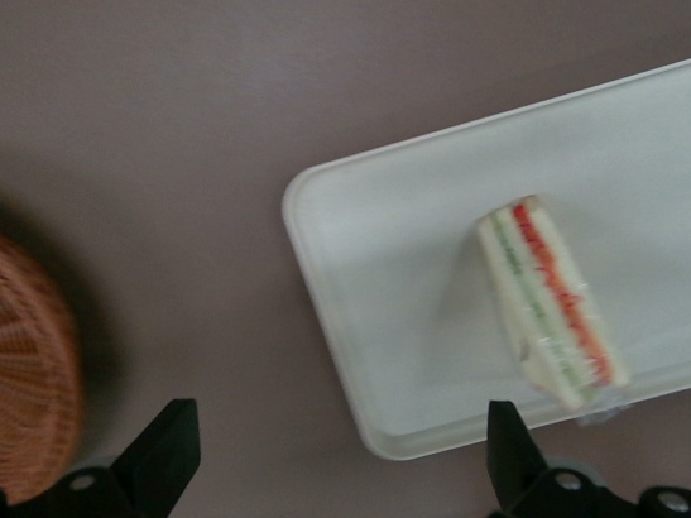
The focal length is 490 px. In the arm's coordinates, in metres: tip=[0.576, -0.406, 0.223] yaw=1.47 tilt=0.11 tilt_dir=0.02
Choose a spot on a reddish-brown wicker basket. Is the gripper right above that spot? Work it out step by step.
Reddish-brown wicker basket: pixel (20, 369)
Going straight down, the gripper lands at: (361, 238)
Offset right in the picture ≈ -0.272 m
Offset up in the picture ≈ -0.099 m
Picture right, in the arm's axes = (cos(yaw), sin(yaw)) = (cos(1.47), sin(1.47)) = (0.101, 0.995)
Picture up, in the arm's axes = (-sin(yaw), cos(yaw)) = (-0.995, 0.101)
Move = offset right × picture right + offset up × picture up = -0.272 × (0.101, 0.995) + (-0.099) × (-0.995, 0.101) = (0.071, -0.281) m
Target = tip + move = (0.576, -0.406) + (0.071, -0.281) = (0.647, -0.687) m
Length of the move = √(0.071² + (-0.281)²) = 0.290 m
Lined up (within 0.02 m)? 0.290 ≥ 0.02, so no
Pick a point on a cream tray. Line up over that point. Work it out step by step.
Cream tray: pixel (393, 255)
Going straight down, the gripper lands at: (361, 238)
Offset right in the picture ≈ 0.024 m
Offset up in the picture ≈ -0.014 m
Picture right, in the arm's axes = (cos(yaw), sin(yaw)) = (cos(1.47), sin(1.47)) = (0.101, 0.995)
Picture up, in the arm's axes = (-sin(yaw), cos(yaw)) = (-0.995, 0.101)
Move = offset right × picture right + offset up × picture up = 0.024 × (0.101, 0.995) + (-0.014) × (-0.995, 0.101) = (0.016, 0.022) m
Target = tip + move = (0.576, -0.406) + (0.016, 0.022) = (0.592, -0.384) m
Length of the move = √(0.016² + 0.022²) = 0.027 m
Lined up before moving (within 0.02 m)? 0.027 ≥ 0.02, so no
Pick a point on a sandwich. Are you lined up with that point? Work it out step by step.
Sandwich: pixel (556, 306)
Going straight down, the gripper lands at: (361, 238)
Offset right in the picture ≈ 0.129 m
Offset up in the picture ≈ -0.031 m
Picture right, in the arm's axes = (cos(yaw), sin(yaw)) = (cos(1.47), sin(1.47)) = (0.101, 0.995)
Picture up, in the arm's axes = (-sin(yaw), cos(yaw)) = (-0.995, 0.101)
Move = offset right × picture right + offset up × picture up = 0.129 × (0.101, 0.995) + (-0.031) × (-0.995, 0.101) = (0.044, 0.125) m
Target = tip + move = (0.576, -0.406) + (0.044, 0.125) = (0.620, -0.281) m
Length of the move = √(0.044² + 0.125²) = 0.133 m
Lined up (within 0.02 m)? 0.133 ≥ 0.02, so no
